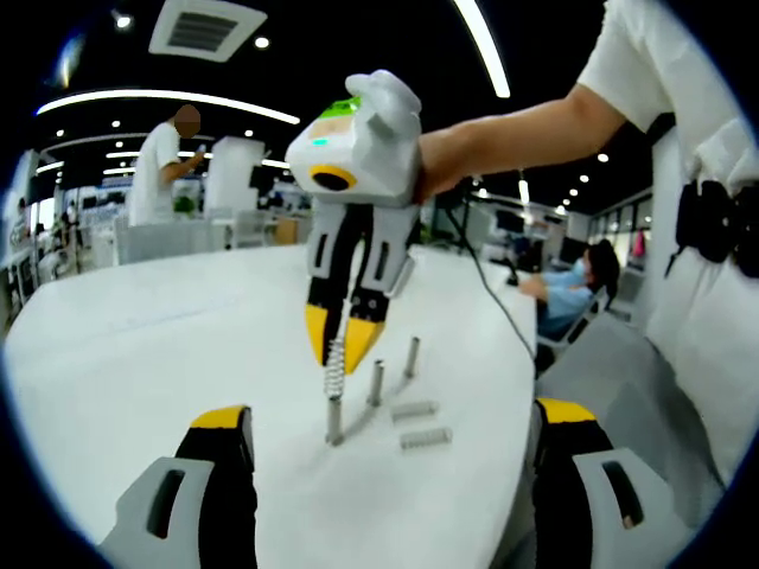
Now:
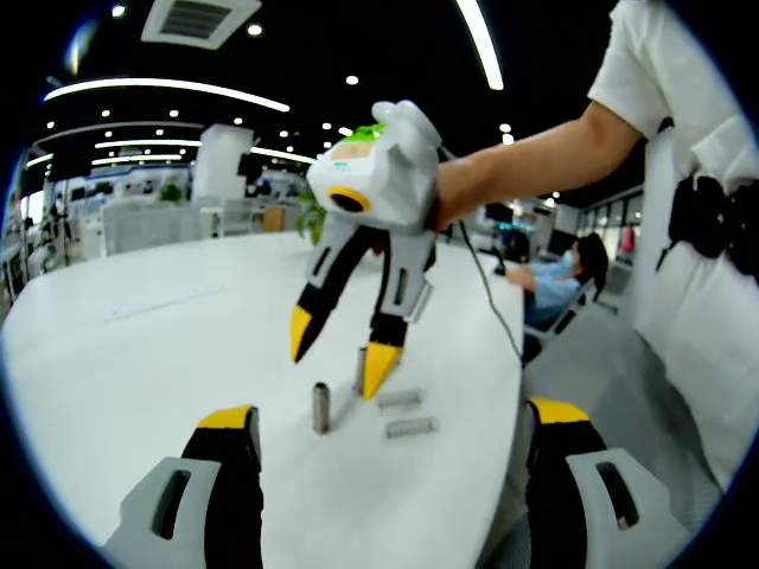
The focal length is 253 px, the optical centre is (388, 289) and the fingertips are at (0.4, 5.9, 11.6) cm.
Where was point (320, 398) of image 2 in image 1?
[334, 410]
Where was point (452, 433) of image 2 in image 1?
[465, 443]
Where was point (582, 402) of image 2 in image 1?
[590, 404]
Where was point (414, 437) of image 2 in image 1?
[427, 448]
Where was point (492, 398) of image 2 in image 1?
[506, 408]
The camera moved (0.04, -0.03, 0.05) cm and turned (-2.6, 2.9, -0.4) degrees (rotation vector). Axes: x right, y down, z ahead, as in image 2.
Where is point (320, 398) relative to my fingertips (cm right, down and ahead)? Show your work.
In image 1: (334, 410)
Lens distortion: small
Corrected for the turn = (334, 410) rotated by (2.6, -2.9, 0.4) degrees = (321, 397)
Parallax in x = 321 - 320 = 1 px, too small to triangulate
Estimated depth: about 18.9 cm
Right of the camera: about -5.6 cm
Down from the camera: about 9.0 cm
From the fingertips = (right, down, depth) - fingertips = (-5.6, 9.0, 18.9) - (0.4, 5.9, 11.6) = (-6.0, 3.1, 7.3) cm
Between the fingers? no
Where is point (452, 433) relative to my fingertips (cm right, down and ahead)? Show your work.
In image 1: (465, 443)
Lens distortion: too large to triangulate
Estimated depth: about 22.8 cm
Right of the camera: about 6.7 cm
Down from the camera: about 15.0 cm
From the fingertips = (right, down, depth) - fingertips = (6.7, 15.0, 22.8) - (0.4, 5.9, 11.6) = (6.3, 9.1, 11.2) cm
Between the fingers? no
